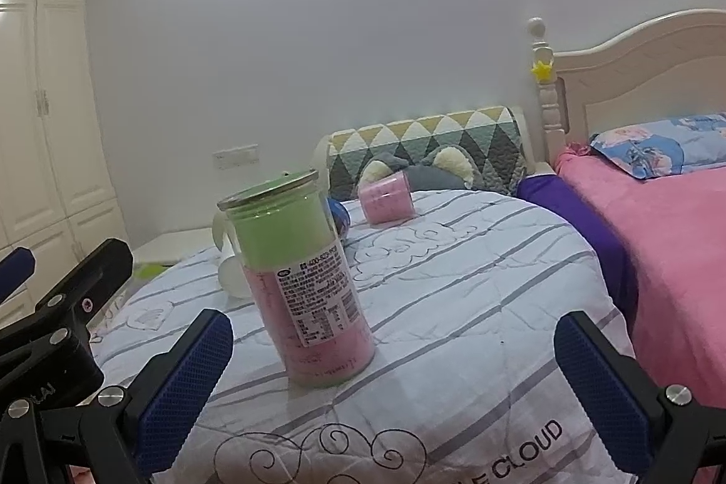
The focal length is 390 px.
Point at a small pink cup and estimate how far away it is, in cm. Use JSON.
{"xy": [385, 201], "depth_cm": 52.8}
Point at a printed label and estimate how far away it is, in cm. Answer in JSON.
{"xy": [320, 297], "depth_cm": 22.1}
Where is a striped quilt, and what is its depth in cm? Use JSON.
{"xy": [459, 461], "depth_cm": 17.5}
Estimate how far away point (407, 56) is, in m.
1.35
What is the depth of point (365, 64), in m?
1.39
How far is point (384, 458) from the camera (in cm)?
17.5
